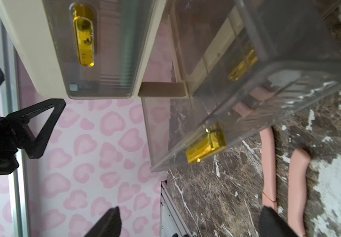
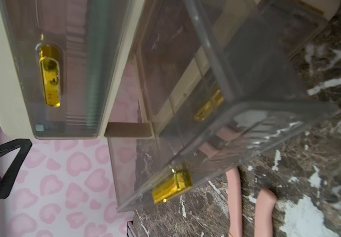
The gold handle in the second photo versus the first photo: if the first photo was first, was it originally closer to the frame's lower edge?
no

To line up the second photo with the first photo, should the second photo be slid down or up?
up

